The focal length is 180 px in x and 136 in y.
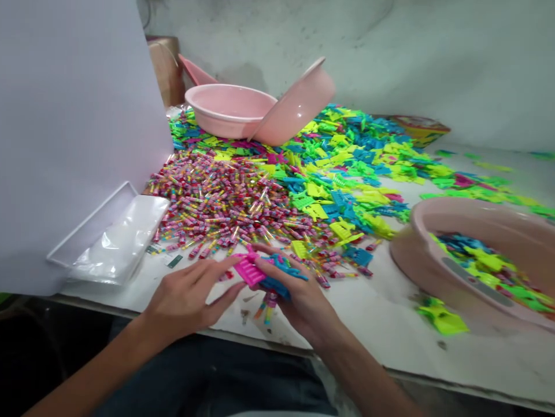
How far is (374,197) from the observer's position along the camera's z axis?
0.684 meters

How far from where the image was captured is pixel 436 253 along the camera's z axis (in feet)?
1.275

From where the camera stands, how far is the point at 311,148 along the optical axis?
0.767 meters

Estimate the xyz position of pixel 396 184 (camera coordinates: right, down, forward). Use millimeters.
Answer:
(395, -114, 803)

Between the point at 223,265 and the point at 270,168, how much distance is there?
0.400 meters

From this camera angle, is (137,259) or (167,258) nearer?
(137,259)

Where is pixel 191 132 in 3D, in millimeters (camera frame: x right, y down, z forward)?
(-323, -391, 635)

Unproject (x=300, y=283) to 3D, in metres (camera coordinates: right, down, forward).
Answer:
(0.024, 0.121, 0.242)

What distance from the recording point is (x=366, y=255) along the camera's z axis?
496mm

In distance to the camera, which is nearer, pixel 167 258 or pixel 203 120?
pixel 167 258

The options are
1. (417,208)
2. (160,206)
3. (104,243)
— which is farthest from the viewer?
(417,208)

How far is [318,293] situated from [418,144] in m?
1.149

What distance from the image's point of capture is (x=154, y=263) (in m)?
0.311

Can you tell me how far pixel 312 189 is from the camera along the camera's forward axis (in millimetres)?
537

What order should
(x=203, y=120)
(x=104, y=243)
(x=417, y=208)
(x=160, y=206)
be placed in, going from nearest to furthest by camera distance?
(x=104, y=243) < (x=160, y=206) < (x=417, y=208) < (x=203, y=120)

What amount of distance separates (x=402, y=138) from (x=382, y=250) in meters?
0.727

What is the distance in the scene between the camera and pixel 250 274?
0.796 feet

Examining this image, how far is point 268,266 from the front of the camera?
250 mm

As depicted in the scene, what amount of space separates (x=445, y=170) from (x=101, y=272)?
3.704 feet

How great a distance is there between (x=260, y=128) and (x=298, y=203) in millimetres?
314

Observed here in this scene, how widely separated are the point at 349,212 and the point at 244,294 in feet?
1.182

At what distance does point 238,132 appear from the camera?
624 millimetres

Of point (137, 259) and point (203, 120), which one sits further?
point (203, 120)
